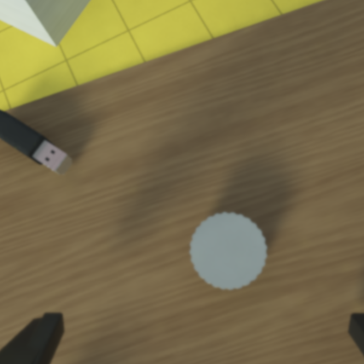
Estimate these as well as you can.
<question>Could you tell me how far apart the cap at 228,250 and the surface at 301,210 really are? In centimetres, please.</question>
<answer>3.5</answer>
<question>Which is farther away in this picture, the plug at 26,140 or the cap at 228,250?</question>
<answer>plug</answer>
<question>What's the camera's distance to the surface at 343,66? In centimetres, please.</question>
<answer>15.2</answer>
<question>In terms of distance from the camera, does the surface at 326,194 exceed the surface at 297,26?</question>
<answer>nope</answer>
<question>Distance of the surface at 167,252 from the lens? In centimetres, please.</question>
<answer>13.8</answer>
